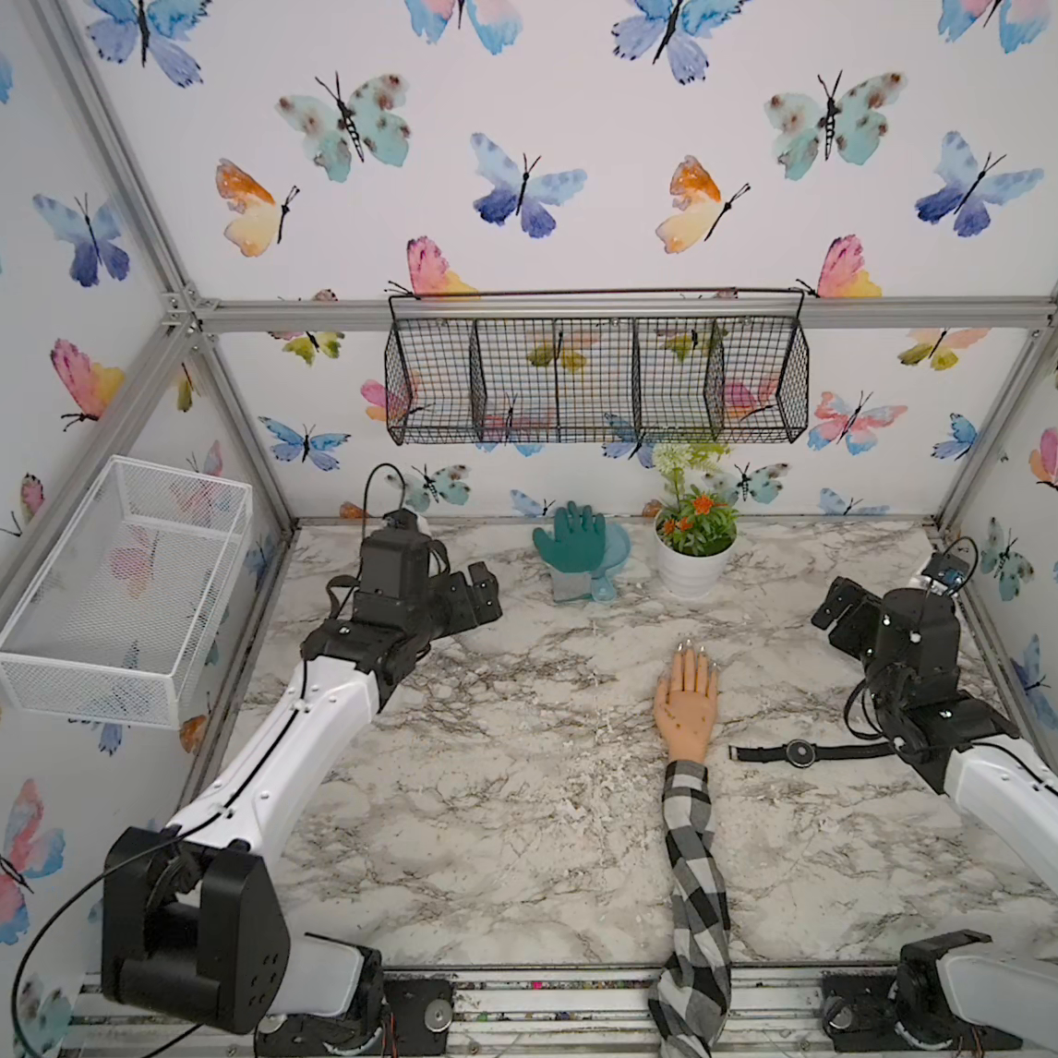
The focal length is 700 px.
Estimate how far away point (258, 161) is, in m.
0.826
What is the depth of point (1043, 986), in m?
0.534
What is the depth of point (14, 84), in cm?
69.1
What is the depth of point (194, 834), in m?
0.434
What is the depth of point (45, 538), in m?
0.668
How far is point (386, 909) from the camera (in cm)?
82.7
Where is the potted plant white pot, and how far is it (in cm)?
(695, 535), 102.6 cm
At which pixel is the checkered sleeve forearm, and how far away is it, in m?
(690, 995), 0.707 m
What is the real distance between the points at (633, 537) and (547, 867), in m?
0.572
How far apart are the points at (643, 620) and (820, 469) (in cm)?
40.7
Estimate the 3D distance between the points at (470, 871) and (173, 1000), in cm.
45.8
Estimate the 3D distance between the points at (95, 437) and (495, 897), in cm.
69.6
